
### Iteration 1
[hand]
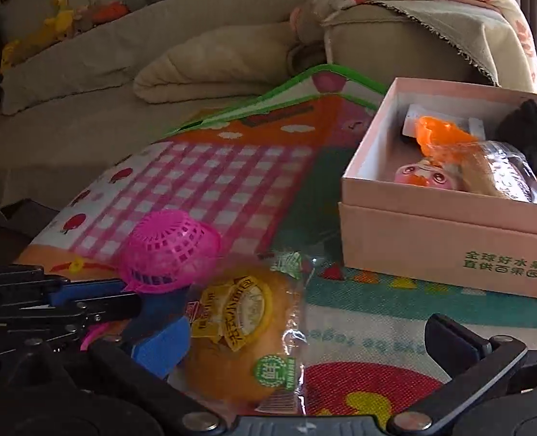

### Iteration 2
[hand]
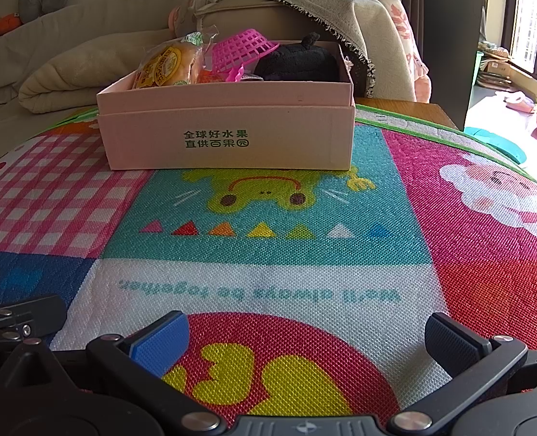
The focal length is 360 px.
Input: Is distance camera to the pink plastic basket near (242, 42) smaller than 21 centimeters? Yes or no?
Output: No.
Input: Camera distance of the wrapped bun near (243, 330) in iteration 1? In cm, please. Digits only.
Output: 16.8
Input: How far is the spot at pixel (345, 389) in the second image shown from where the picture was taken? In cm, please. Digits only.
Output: 12.7
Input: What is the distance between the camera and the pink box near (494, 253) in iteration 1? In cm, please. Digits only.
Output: 16.8
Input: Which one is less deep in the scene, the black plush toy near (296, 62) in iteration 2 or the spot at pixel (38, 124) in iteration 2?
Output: black plush toy near (296, 62) in iteration 2
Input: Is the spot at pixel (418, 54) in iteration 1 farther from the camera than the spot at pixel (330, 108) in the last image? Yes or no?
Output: Yes.
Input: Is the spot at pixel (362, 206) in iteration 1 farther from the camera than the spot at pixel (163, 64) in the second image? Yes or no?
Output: No.
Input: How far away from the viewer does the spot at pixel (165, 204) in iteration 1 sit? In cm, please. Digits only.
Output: 33.4
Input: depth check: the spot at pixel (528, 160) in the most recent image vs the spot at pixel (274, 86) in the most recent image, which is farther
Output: spot at pixel (528, 160) in the most recent image
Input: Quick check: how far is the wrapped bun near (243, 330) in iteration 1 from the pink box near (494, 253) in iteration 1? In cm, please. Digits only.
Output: 14.0
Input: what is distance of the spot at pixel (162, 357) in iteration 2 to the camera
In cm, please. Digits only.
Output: 10.7
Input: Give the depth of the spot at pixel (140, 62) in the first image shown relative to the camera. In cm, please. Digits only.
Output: 127.0
